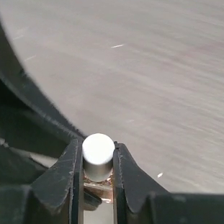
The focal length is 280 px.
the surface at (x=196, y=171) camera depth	0.42 m
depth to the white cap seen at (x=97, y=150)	0.13 m
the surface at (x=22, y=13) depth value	0.56 m
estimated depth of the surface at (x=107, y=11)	0.55 m
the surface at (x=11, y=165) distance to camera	0.12 m
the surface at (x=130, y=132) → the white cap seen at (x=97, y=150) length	0.32 m
